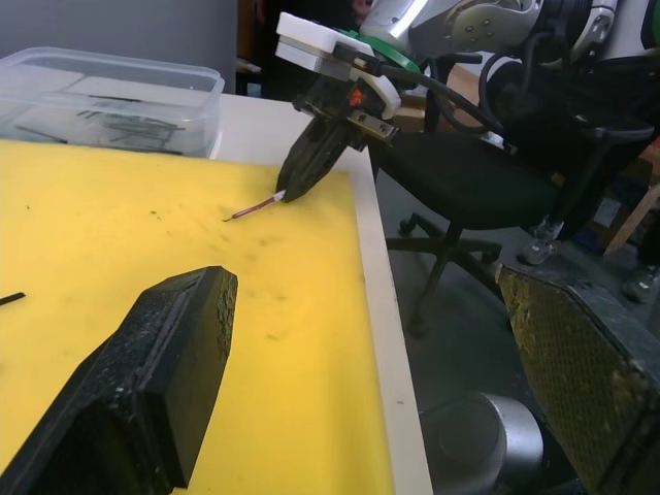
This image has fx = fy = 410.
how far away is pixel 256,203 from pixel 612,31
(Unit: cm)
32.8 cm
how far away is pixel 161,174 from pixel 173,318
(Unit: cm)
31.2 cm
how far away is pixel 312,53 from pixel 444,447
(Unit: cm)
34.4 cm
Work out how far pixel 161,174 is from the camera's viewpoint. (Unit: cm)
34.8 cm
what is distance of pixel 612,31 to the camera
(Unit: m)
0.332 m
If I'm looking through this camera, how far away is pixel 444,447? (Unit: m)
0.364 m
